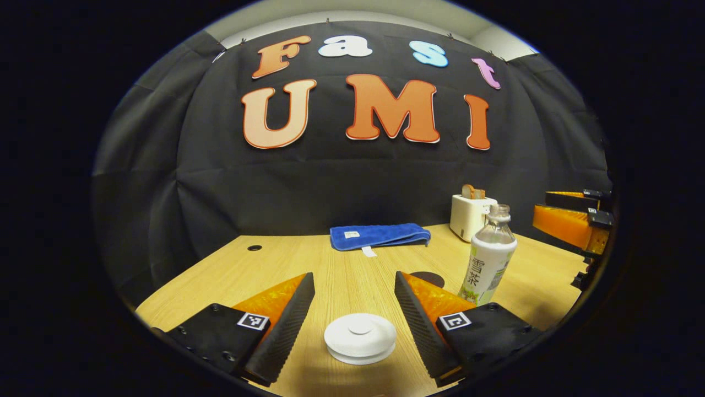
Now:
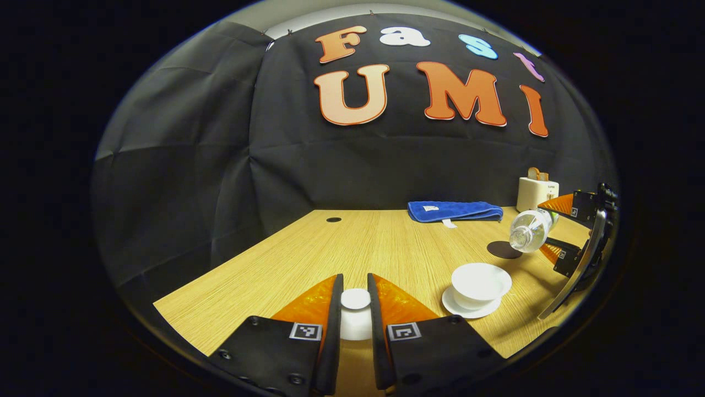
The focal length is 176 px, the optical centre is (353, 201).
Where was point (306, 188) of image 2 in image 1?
[230, 214]
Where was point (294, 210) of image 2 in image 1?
[221, 236]
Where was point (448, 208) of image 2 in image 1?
[369, 234]
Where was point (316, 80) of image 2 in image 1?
[243, 98]
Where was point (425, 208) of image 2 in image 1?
[346, 235]
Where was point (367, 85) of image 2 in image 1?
[290, 104]
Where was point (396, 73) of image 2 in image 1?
[323, 89]
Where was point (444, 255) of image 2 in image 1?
[351, 291]
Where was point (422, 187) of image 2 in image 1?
[346, 210]
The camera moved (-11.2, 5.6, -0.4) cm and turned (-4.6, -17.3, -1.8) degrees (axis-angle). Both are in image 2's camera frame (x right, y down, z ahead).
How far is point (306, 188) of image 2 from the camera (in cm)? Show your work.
In image 1: (230, 214)
Lens distortion: too large to triangulate
Estimated depth ≈ 72.5 cm
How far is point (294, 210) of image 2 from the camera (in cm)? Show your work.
In image 1: (221, 236)
Lens distortion: too large to triangulate
Estimated depth ≈ 75.4 cm
